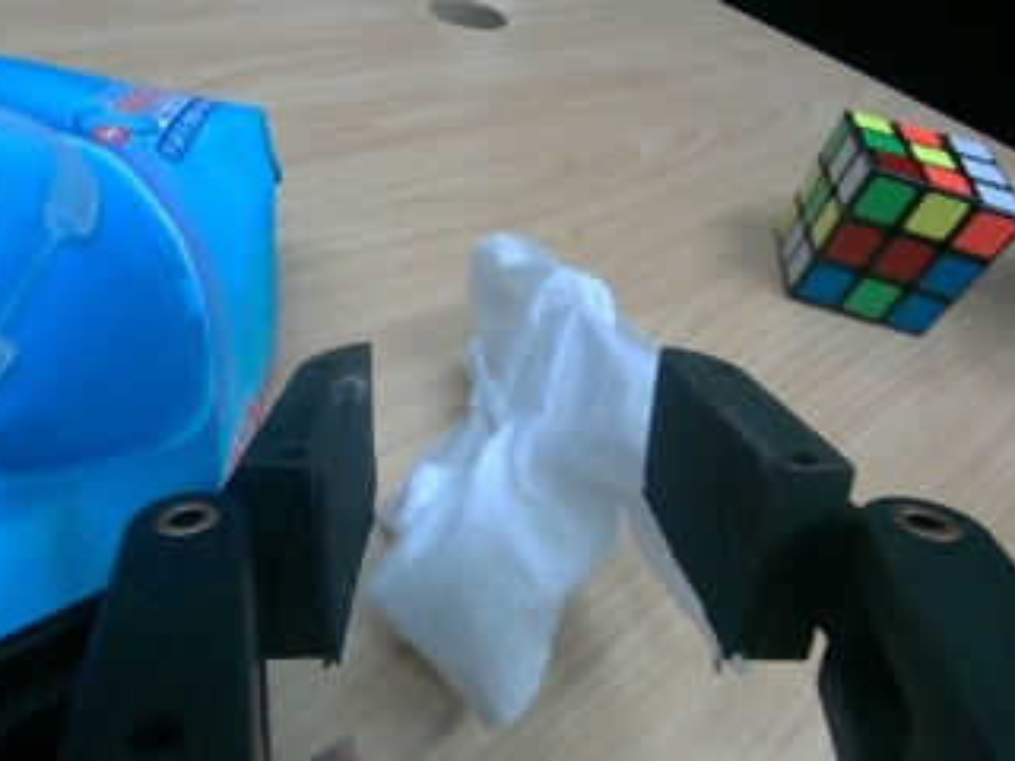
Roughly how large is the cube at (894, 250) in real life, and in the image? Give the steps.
Physical size ≈ 7.3 cm
Edges: (875, 320), (929, 131)
Size in the image = √((929 - 875)² + (320 - 131)²) = 197 px
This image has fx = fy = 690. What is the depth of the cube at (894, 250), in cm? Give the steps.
Depth = focal length · physical size / size in the image = 690 · 7.3 / 197 = 25.6 cm
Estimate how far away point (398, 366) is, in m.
0.210
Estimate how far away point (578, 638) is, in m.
0.159
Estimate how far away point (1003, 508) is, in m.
0.212
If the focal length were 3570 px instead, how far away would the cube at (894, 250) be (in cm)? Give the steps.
Depth = focal length · physical size / size in the image = 3570 · 7.3 / 197 = 132.3 cm
